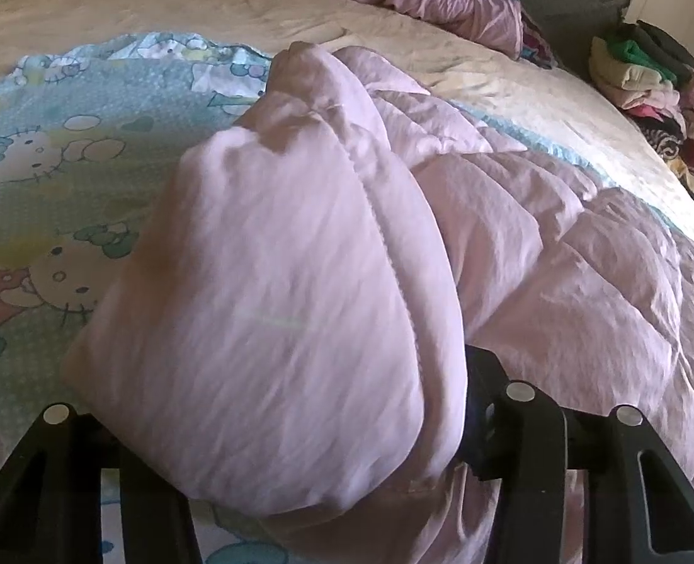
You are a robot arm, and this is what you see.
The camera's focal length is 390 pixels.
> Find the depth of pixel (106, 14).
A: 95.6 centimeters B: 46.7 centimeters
B
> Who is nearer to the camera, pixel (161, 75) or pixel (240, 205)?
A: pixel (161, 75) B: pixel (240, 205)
B
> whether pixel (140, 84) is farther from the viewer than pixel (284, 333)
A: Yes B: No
A
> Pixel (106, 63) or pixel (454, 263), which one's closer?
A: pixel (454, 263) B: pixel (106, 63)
A
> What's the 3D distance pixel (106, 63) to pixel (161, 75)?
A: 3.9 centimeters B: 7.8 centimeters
B
